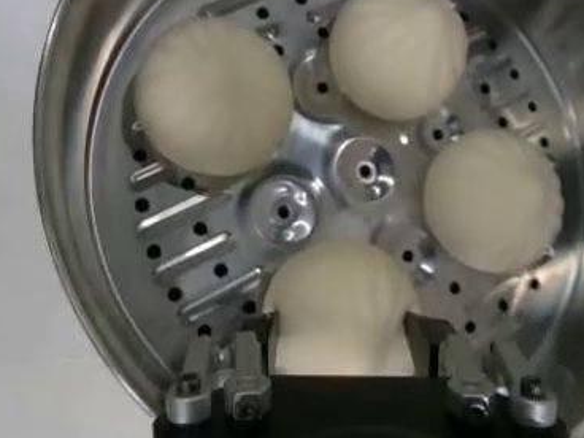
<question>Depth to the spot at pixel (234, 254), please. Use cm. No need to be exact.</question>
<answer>Roughly 26 cm.</answer>
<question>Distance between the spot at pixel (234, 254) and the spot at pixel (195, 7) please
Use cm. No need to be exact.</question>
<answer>Somewhere around 13 cm.</answer>
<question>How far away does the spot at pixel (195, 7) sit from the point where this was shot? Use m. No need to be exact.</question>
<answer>It's 0.28 m away.</answer>
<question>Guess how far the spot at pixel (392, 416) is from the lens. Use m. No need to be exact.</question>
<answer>About 0.15 m from the camera.</answer>
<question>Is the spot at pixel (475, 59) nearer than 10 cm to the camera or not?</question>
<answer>No.</answer>
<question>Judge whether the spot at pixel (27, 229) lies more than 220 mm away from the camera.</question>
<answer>Yes.</answer>
